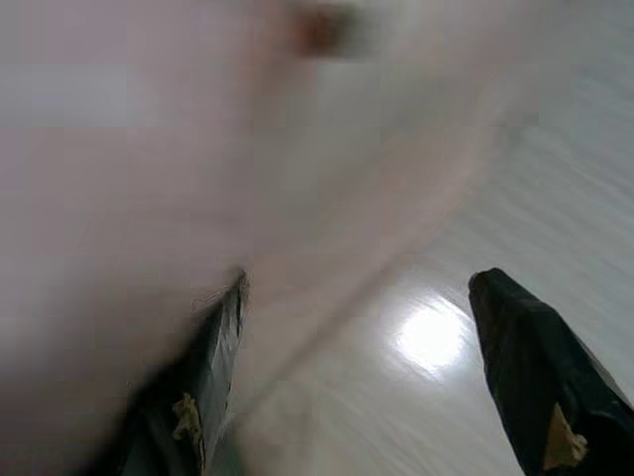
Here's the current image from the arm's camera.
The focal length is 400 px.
How far is point (510, 319) to point (519, 357) in centimetres? Reply in plain English.
Answer: Best guess: 0.8cm.
From where this photo was taken, how far away is point (519, 357) in centimetres? Reply in plain English.
Answer: It's 7.9cm away.
Need depth of point (187, 347) from the camera. I need it in centimetres. Reply in plain English.
Answer: Somewhere near 7.6cm.
